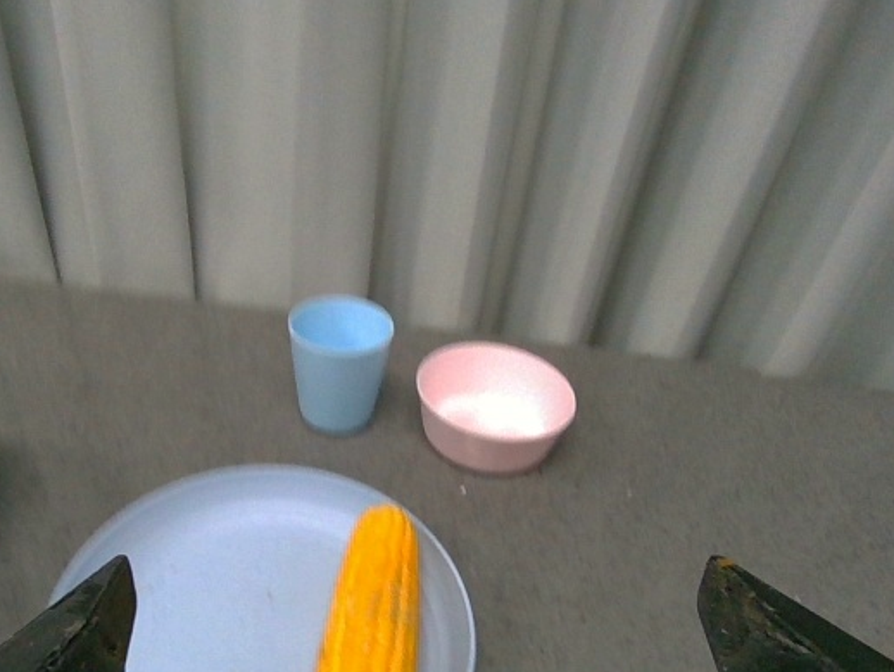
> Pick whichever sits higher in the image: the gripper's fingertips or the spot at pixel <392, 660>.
the gripper's fingertips
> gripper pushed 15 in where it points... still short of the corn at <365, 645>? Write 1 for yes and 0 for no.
0
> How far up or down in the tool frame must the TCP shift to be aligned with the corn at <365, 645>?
7.5 in down
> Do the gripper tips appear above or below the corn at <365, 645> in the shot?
above
